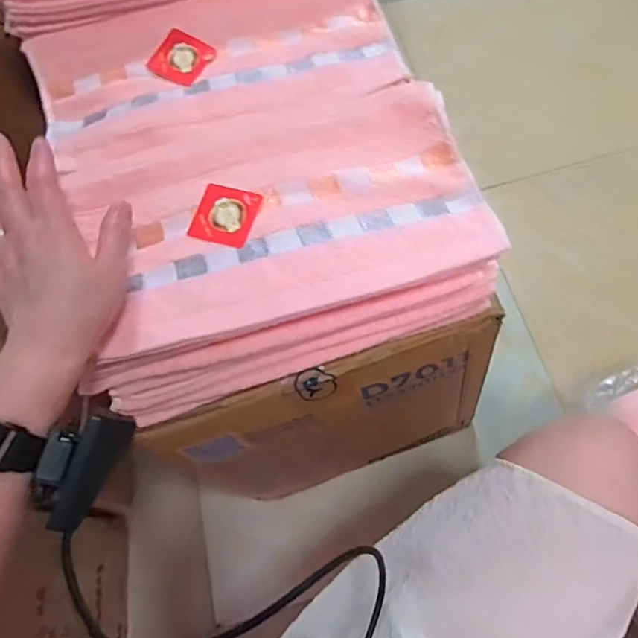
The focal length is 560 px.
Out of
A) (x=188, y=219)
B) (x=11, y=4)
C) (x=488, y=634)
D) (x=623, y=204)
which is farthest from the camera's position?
(x=623, y=204)

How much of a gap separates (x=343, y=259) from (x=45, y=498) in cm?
24.4

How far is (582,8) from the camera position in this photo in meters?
1.165

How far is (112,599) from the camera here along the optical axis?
2.796ft

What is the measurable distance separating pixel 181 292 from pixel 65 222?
0.295 feet

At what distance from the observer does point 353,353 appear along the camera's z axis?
0.502 m

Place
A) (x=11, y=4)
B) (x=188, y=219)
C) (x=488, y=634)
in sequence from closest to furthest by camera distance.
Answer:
(x=488, y=634) → (x=188, y=219) → (x=11, y=4)

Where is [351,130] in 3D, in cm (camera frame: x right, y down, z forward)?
(3.0, -16.1, 47.2)

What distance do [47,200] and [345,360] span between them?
0.850 feet

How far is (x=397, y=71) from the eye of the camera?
0.500m

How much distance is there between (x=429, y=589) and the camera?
39.8 cm

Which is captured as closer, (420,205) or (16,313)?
(16,313)

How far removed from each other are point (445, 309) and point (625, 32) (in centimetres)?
106.3

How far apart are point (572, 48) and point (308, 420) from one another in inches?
42.12

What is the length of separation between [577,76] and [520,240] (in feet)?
1.393

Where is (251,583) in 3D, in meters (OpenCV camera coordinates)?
(-0.095, 0.404, 0.904)

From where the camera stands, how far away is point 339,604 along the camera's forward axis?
48.1 cm

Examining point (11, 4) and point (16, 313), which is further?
point (11, 4)

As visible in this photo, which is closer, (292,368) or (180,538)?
(292,368)

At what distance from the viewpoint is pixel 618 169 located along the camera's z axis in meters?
1.059

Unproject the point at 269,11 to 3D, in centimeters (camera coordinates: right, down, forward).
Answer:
(-4.8, -32.1, 58.3)

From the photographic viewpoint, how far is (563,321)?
0.942 metres

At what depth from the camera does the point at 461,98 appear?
1.222m
